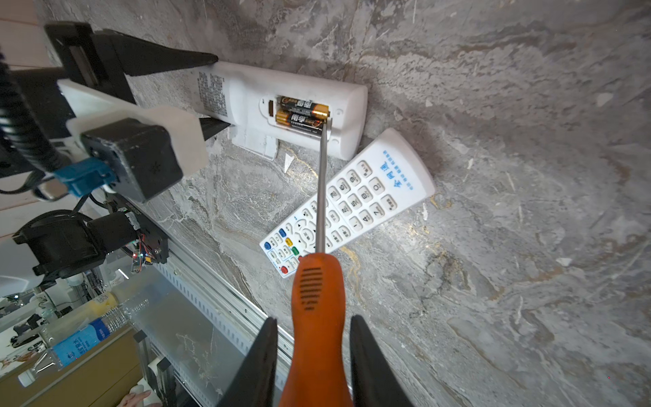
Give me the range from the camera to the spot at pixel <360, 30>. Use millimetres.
Maybe 153 millimetres.

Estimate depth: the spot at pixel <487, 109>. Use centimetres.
It's about 13.3 centimetres away.

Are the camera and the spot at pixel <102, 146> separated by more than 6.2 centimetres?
yep

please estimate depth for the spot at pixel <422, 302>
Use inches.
The depth is 7.7 inches.

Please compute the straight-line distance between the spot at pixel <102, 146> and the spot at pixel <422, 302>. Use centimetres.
Just about 23.5 centimetres.

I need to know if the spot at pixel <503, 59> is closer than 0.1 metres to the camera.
nope

